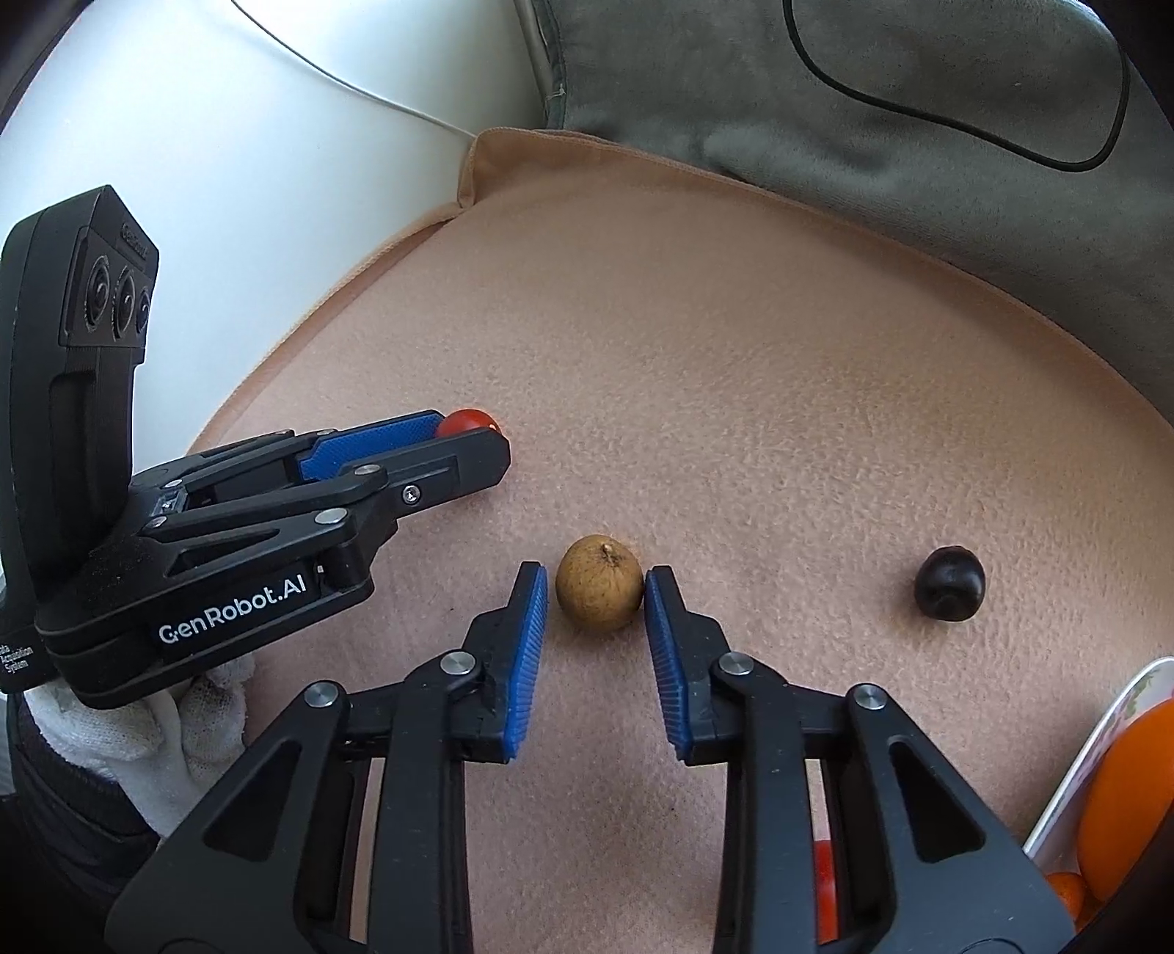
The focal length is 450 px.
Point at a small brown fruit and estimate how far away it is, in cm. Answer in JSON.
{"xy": [601, 577], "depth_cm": 11.3}
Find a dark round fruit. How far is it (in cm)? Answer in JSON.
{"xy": [952, 577], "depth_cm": 9.6}
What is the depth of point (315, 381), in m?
0.209
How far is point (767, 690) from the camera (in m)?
0.068
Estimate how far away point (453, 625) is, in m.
0.133
